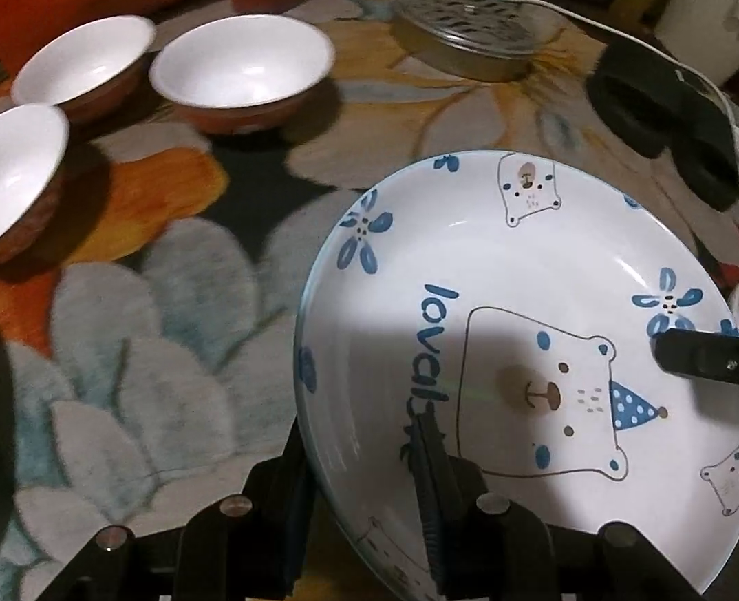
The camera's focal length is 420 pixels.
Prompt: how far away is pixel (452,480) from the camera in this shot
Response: 3.3 in

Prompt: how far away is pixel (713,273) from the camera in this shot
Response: 10.9 in

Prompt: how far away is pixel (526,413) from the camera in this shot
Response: 5.5 in

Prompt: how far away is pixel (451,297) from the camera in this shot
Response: 6.1 in

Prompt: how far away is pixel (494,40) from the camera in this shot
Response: 11.3 in

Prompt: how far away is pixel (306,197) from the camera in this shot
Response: 9.3 in

